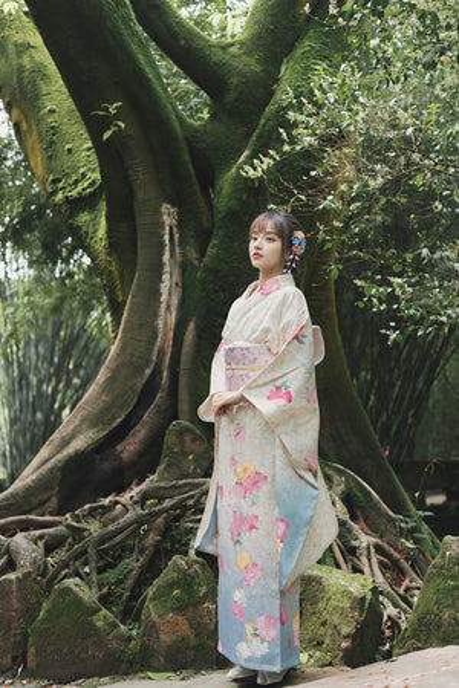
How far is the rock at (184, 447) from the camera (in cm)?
408.6
